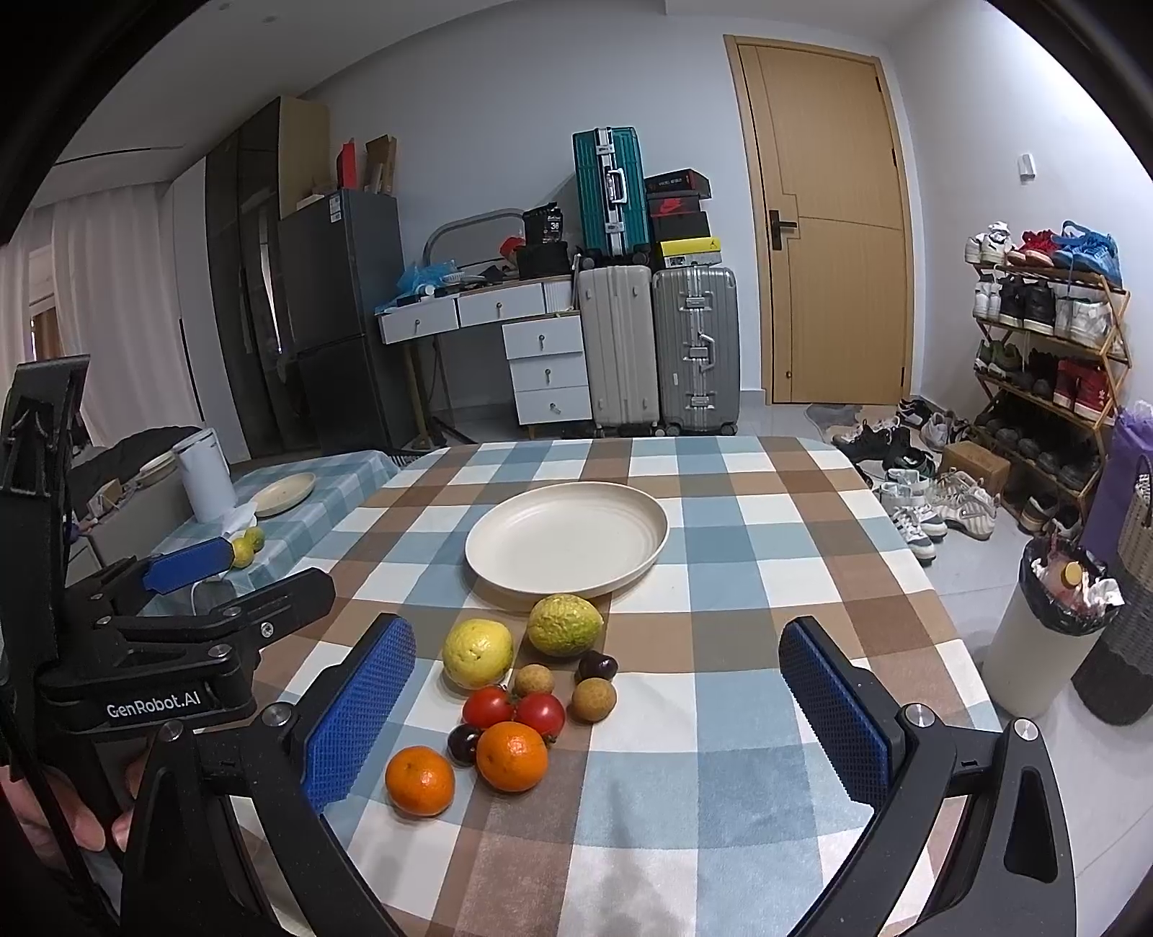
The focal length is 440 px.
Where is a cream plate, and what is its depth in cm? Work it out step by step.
Position in the image: (582, 538)
Endpoints: (467, 539), (666, 539)
Span in the image = 666 - 467 = 199 px
Physical span ≈ 19.7 cm
Depth = focal length * physical span / span in the image = 440 * 19.7 / 199 = 43.6 cm
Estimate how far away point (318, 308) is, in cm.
178.1
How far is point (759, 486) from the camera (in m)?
0.518
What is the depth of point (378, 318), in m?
1.855
